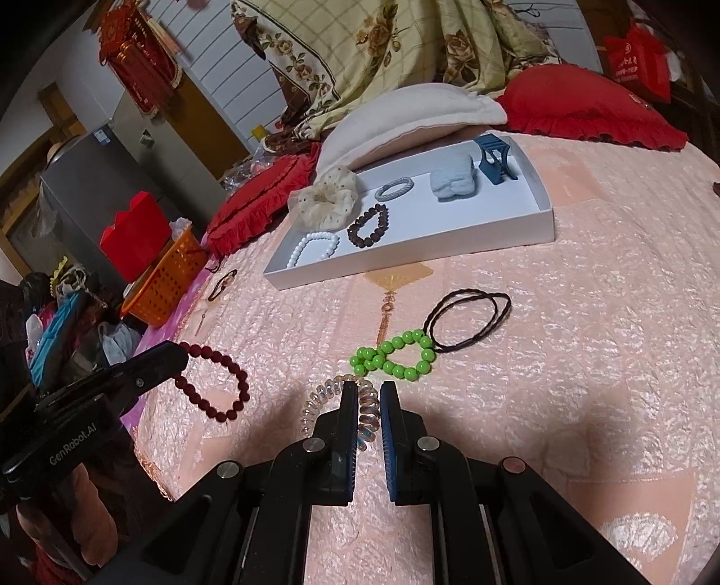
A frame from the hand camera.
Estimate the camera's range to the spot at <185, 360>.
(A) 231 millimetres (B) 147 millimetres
B
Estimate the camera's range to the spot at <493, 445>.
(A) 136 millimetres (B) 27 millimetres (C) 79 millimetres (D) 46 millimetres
A
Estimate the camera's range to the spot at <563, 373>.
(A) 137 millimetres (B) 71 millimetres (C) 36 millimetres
A
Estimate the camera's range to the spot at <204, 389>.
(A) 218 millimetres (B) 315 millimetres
B
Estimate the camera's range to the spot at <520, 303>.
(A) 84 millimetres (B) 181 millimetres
B
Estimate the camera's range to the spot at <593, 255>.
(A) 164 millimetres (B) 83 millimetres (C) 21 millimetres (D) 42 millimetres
A
